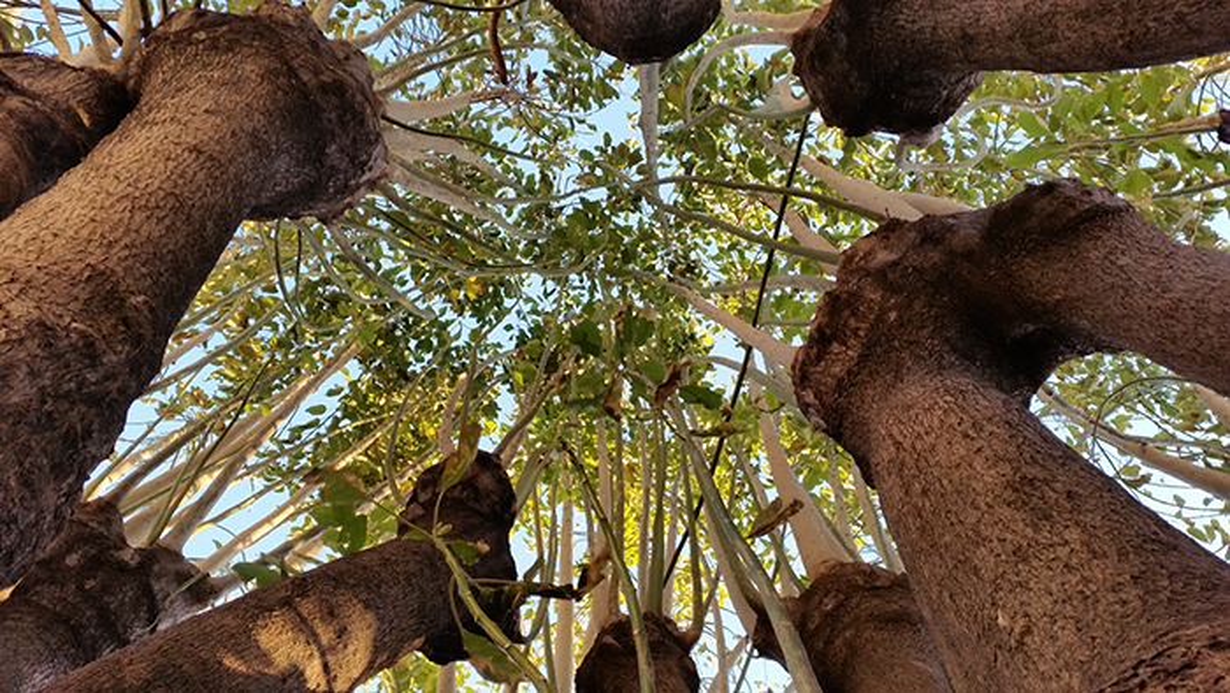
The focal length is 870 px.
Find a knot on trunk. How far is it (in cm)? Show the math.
Location: (960, 305)
Opposite edges: (795, 386), (1135, 213)
Size in the image = √((1135 − 795)² + (386 − 213)²) = 381 px
Actual size ≈ 35.0 cm
Depth = focal length × actual size ÷ size in the image = 870 × 35.0 ÷ 381 = 79.9 cm
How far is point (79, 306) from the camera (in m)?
0.65
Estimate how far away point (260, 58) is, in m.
0.96
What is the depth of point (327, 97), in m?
1.00
